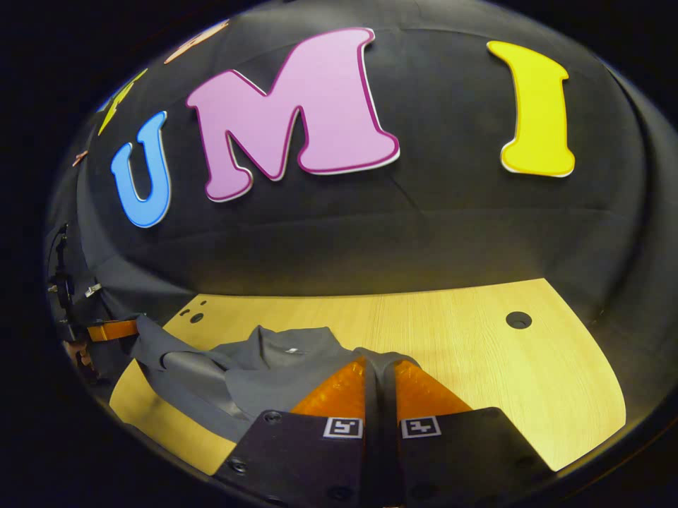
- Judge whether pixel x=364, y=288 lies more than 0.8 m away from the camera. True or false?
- False
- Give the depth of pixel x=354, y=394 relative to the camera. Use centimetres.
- 9.3 cm
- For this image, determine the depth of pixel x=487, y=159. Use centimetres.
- 25.3 cm
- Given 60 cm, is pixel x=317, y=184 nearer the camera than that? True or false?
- True
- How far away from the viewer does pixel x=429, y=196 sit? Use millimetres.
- 318 mm
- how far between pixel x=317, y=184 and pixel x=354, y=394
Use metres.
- 0.321 m
